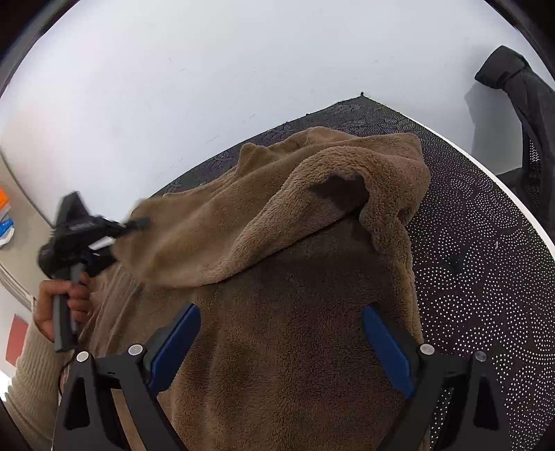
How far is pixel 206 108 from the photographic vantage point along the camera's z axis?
0.450 meters

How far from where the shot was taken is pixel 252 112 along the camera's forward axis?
18.47 inches

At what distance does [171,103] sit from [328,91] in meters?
0.407

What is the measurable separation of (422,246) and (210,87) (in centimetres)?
54.8

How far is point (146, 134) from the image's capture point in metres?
0.475

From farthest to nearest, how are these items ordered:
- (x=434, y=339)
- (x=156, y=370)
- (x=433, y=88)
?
(x=433, y=88) > (x=434, y=339) > (x=156, y=370)

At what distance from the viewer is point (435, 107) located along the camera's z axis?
1.336 ft

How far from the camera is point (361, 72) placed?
380mm

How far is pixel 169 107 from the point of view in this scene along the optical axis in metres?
0.432

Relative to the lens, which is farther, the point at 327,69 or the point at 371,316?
the point at 327,69

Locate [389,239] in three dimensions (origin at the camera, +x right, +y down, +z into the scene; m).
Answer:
(0.063, 0.000, 0.113)

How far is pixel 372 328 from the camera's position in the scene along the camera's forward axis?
0.292 ft

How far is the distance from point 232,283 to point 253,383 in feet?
0.267

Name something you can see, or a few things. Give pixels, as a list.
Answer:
- dark dotted mat (486, 264)
- dark jacket (520, 87)
- ribbed cream sleeve (33, 378)
- desk (480, 231)

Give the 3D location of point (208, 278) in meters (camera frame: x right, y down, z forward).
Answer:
(-0.061, 0.033, 0.172)

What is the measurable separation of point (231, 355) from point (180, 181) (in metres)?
0.520

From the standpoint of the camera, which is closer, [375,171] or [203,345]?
[375,171]

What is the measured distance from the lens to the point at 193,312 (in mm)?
96
